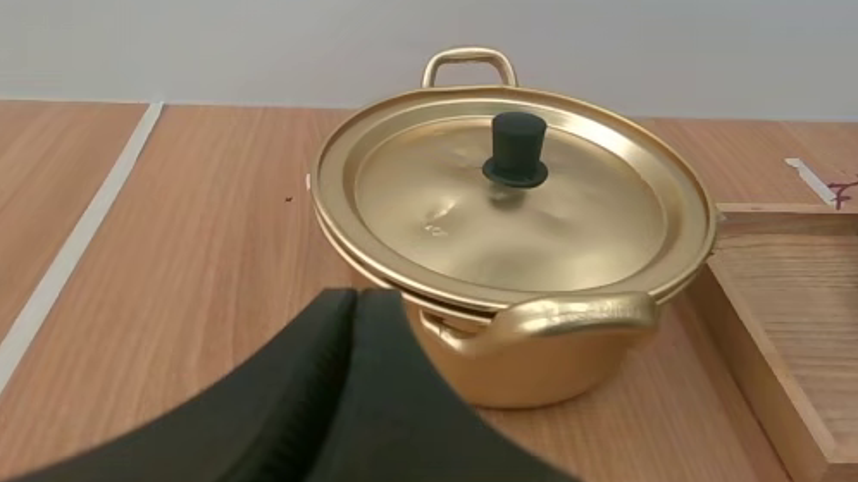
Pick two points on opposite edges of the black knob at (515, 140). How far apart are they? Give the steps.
Physical size ~ 3.1 cm
Opposite edges: (515, 112), (515, 186)
Size in pixels = 186 - 112 = 74 px
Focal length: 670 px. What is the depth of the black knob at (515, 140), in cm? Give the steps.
Distance = focal length * physical size / size in pixels = 670 * 3.1 / 74 = 28.1 cm
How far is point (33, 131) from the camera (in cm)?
43.4
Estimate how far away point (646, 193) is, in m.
0.292
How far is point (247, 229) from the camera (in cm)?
36.1
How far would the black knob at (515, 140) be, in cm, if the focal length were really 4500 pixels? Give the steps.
Distance = focal length * physical size / size in pixels = 4500 * 3.1 / 74 = 188.5 cm
